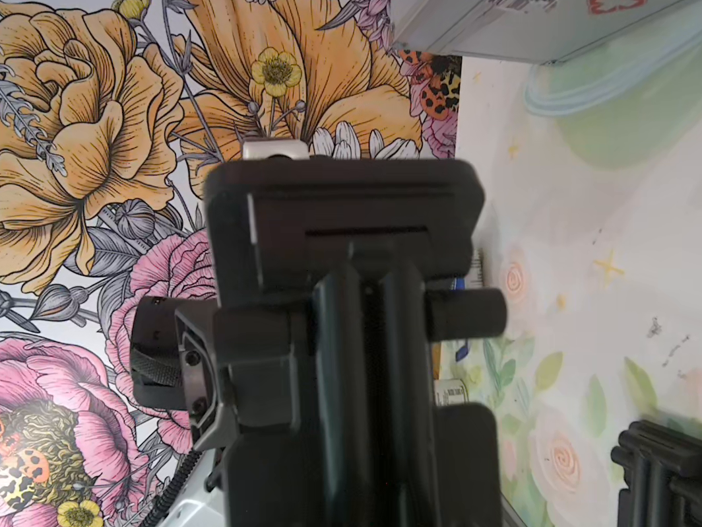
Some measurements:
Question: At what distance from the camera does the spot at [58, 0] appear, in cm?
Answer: The depth is 57.1 centimeters.

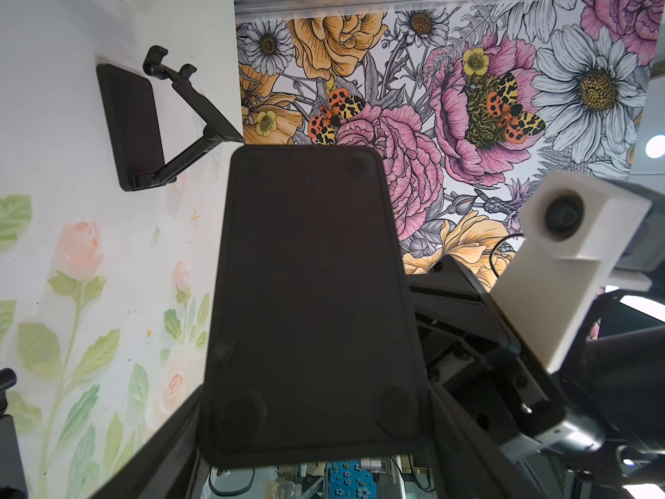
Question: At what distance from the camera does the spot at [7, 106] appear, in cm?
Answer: The depth is 18.2 centimeters.

